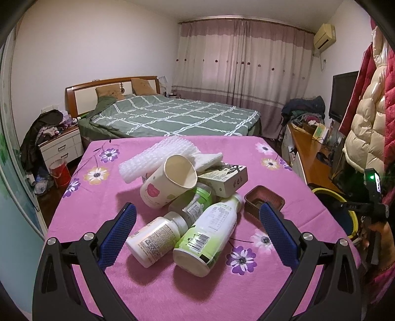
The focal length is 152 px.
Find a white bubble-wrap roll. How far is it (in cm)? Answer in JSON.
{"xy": [158, 156], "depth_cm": 26.8}
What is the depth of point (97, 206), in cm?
23.7
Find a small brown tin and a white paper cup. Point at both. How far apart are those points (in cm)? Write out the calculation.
Small brown tin: pixel (265, 193), depth ≈ 27.7 cm
White paper cup: pixel (170, 184), depth ≈ 19.8 cm
Gap across the image ≈ 17.6 cm
Depth gap = 27.7 - 19.8 = 7.9 cm
Total distance = √(gap across the image² + depth gap²) = √(17.6² + 7.9²) = 19.3 cm
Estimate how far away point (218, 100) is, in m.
2.958
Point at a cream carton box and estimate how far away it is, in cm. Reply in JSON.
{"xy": [225, 178], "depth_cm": 23.4}
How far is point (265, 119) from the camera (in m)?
2.642
